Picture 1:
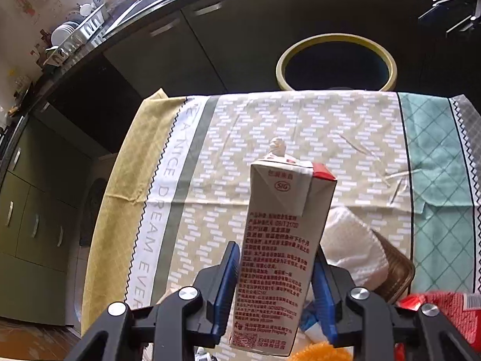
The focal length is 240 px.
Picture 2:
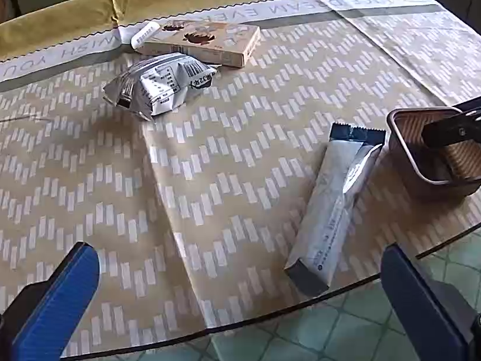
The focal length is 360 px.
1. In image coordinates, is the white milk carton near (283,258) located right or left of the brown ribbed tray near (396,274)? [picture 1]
left
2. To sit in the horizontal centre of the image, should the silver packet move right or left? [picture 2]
right
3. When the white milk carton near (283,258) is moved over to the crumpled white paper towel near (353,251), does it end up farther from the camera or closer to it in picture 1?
farther
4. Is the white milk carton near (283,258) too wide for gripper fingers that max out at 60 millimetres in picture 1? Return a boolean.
false
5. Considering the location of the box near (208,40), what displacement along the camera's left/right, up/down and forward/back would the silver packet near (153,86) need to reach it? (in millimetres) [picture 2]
35 to the right, 53 up, 64 forward
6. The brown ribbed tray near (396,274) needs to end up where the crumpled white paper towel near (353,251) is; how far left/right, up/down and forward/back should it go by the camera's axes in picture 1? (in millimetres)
46 to the left, 27 up, 4 back
